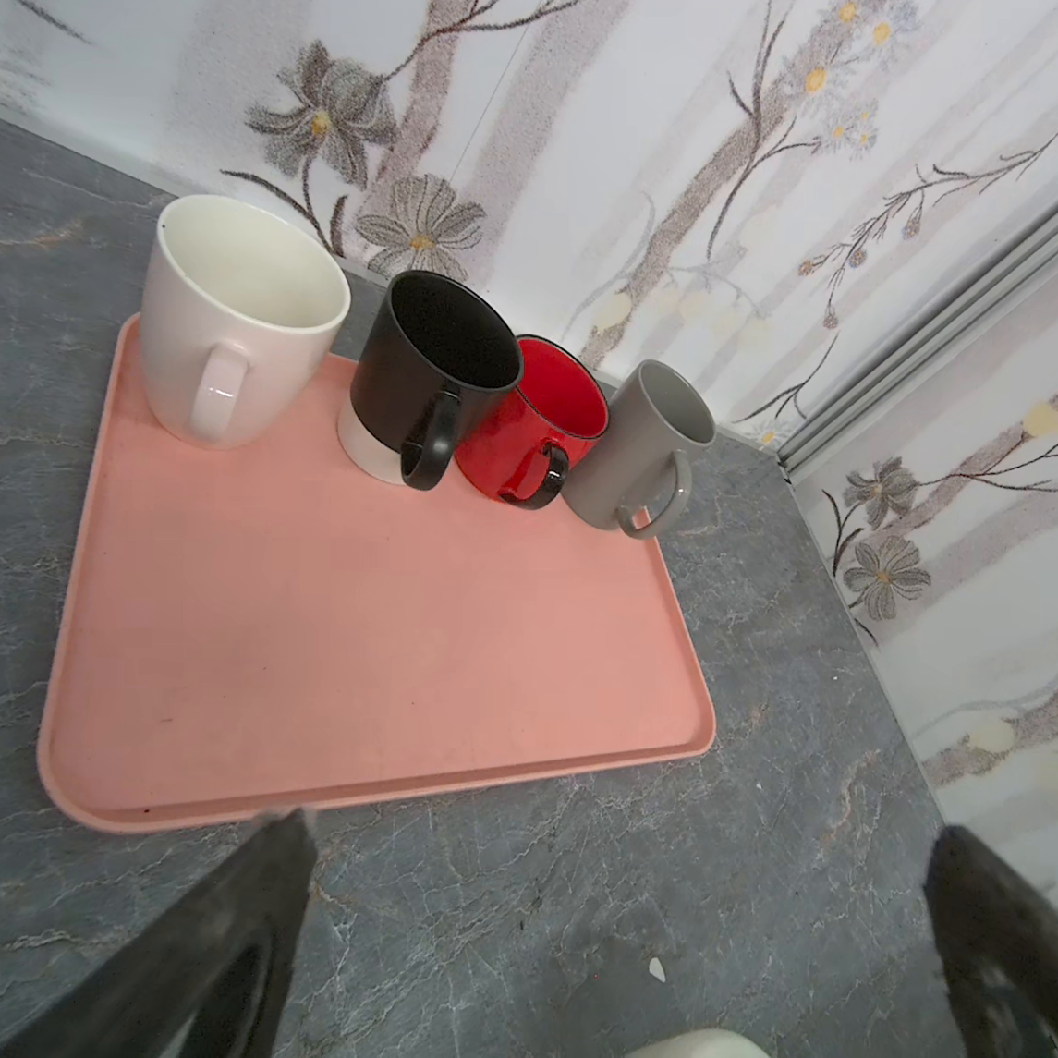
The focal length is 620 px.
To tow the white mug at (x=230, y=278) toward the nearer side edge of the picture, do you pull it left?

yes

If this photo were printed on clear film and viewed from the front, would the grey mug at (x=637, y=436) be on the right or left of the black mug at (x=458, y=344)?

right

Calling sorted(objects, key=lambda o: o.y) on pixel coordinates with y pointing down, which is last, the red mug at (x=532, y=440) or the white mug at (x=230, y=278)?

the red mug

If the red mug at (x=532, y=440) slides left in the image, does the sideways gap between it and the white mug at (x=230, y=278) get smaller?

yes

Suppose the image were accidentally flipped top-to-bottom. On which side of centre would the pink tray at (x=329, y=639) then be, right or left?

left

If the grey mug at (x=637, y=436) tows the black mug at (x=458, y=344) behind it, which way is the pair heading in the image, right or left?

right

